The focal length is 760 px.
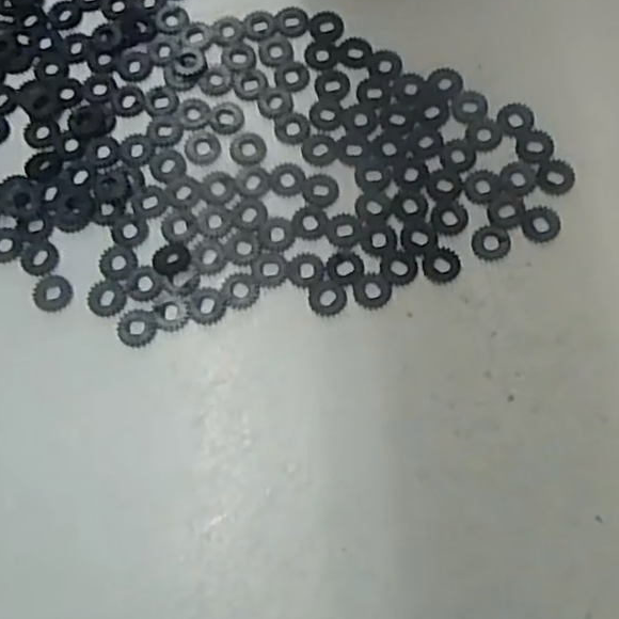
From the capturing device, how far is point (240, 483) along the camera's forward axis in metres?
0.199

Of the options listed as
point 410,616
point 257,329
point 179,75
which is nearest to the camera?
point 410,616

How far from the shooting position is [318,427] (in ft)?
0.668

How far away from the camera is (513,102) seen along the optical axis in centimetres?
22.6

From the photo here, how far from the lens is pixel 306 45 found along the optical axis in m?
0.236

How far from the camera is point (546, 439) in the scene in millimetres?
199

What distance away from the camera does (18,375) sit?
210 millimetres

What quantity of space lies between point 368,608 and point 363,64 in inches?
6.18

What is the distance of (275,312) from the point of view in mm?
212

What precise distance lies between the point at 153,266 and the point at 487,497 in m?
0.111

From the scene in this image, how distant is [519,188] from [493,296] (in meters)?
0.033

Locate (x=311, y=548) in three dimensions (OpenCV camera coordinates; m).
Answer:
(0.000, 0.061, 0.194)

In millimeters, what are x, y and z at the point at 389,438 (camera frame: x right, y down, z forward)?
(21, 34, 202)

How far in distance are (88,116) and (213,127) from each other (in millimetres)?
38

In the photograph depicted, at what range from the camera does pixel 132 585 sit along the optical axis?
0.194m

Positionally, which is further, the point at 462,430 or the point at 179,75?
the point at 179,75

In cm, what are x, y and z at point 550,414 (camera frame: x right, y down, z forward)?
(6.4, 2.8, 20.0)

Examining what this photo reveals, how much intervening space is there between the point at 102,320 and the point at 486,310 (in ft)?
0.351

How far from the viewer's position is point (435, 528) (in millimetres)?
195

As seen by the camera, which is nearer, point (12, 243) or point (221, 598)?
point (221, 598)

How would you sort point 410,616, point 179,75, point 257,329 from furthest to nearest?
point 179,75 > point 257,329 > point 410,616

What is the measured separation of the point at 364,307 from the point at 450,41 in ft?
0.297
